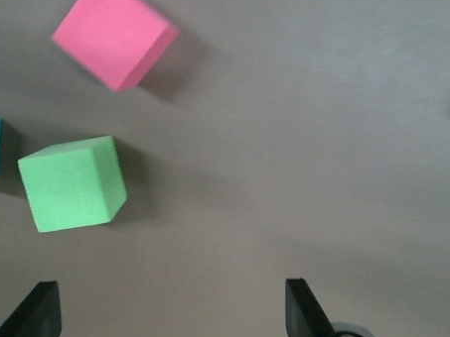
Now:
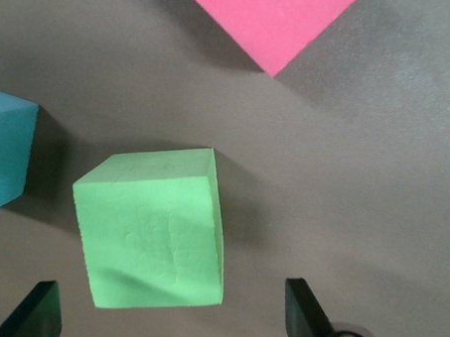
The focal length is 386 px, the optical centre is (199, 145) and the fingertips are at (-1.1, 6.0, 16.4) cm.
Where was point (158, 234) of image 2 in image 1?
[69, 184]
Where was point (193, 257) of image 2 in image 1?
[89, 195]
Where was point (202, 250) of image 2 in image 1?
[93, 190]
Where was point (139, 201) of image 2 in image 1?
[55, 166]
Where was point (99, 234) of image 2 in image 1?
[36, 187]
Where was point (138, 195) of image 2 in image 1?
[54, 163]
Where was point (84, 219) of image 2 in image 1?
[26, 180]
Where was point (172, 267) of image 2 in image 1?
[78, 202]
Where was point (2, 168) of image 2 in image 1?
out of view
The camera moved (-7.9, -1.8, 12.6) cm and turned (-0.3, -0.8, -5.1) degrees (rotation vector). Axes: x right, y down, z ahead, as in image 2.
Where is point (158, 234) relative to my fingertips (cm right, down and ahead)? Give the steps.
Same point in image 1: (69, 184)
Lens distortion: small
Without the rotation = (69, 184) rotated by (0.3, 0.8, 5.1) degrees = (72, 170)
Shift in x = 72 - 158 = -86 px
Pixels from centre = 72 - 199 = -127 px
Depth = (focal length * move right - pixels from centre * move ahead) / shift = (386 * (-7.9) - (-127) * 12.6) / (-86) = (-3049.4 - (-1600.2)) / (-86) = -1449.2 / (-86) = 16.9 cm
Right of the camera = (x - centre x) * depth / focal length = (158 - 199) * 16.9 / 386 = -1.8 cm
Down from the camera = (y - centre y) * depth / focal length = (234 - 145) * 16.9 / 386 = 3.9 cm
From the fingertips = (right, down, depth) - fingertips = (-1.8, 3.9, 16.9) - (-1.1, 6.0, 16.4) = (-0.7, -2.1, 0.5) cm
Between the fingers? no
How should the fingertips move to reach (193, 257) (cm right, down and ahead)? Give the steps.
Same point in image 1: (89, 195)
Lens distortion: small
Without the rotation = (89, 195) rotated by (0.3, 0.8, 5.1) degrees = (91, 183)
Shift in x = 91 - 193 = -102 px
Pixels from centre = 91 - 199 = -108 px
Depth = (focal length * move right - pixels from centre * move ahead) / shift = (386 * (-7.9) - (-108) * 12.6) / (-102) = (-3049.4 - (-1360.8)) / (-102) = -1688.6 / (-102) = 16.6 cm
Right of the camera = (x - centre x) * depth / focal length = (193 - 199) * 16.6 / 386 = -0.3 cm
Down from the camera = (y - centre y) * depth / focal length = (257 - 145) * 16.6 / 386 = 4.8 cm
From the fingertips = (right, down, depth) - fingertips = (-0.3, 4.8, 16.6) - (-1.1, 6.0, 16.4) = (0.8, -1.2, 0.2) cm
Between the fingers? maybe
